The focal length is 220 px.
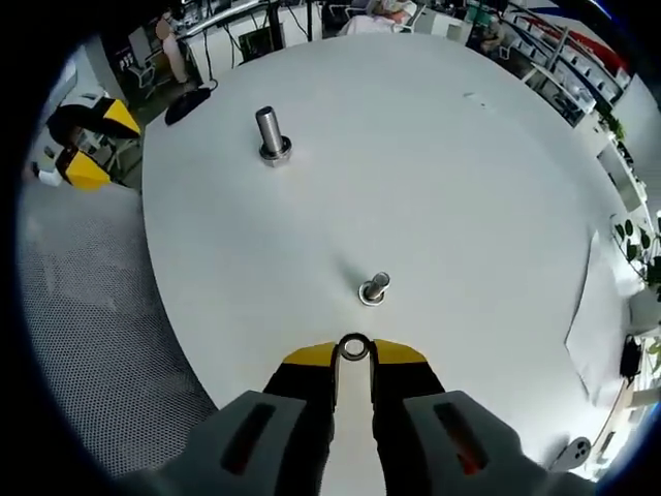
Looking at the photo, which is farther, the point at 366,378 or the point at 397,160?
the point at 397,160

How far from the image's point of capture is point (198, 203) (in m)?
0.207

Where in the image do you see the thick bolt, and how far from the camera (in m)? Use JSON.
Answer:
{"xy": [271, 134], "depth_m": 0.187}

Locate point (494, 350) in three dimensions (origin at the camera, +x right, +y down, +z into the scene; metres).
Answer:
(0.142, 0.101, 0.156)

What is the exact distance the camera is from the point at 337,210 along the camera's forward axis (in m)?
0.204

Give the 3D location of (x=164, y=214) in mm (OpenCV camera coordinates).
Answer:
(-230, -40, 202)

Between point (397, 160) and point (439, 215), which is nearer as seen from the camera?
point (439, 215)

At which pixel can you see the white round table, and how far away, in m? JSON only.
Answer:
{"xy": [434, 176], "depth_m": 0.223}

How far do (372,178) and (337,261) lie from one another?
9.7cm

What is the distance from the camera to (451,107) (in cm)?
28.5

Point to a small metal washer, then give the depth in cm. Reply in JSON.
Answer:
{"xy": [354, 347], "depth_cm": 12.4}

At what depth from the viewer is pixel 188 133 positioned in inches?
10.18

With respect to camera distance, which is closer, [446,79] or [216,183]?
[216,183]

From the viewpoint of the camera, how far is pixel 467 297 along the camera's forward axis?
0.176 meters

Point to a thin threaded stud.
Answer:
(373,288)

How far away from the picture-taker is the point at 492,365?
0.494 feet

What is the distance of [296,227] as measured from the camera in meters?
0.196

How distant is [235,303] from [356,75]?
40.7cm

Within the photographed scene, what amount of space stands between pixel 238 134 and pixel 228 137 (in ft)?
0.048

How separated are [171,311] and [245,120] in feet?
0.897

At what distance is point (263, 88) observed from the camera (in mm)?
298
